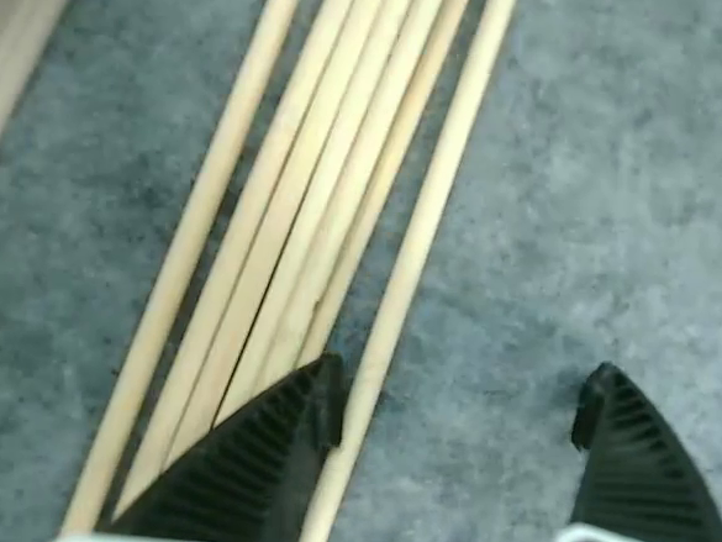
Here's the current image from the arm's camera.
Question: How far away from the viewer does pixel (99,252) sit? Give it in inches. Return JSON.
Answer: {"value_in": 4.7}

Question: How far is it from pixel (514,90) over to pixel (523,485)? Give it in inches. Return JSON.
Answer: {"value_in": 3.4}

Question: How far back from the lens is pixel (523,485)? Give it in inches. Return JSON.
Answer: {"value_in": 4.9}

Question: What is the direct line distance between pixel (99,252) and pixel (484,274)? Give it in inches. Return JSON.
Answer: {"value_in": 3.2}

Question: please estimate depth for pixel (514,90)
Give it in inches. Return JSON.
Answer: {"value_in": 4.8}

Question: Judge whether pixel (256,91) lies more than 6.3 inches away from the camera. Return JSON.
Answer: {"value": false}

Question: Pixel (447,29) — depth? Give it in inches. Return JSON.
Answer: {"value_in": 4.8}

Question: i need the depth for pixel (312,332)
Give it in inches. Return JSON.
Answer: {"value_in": 4.8}

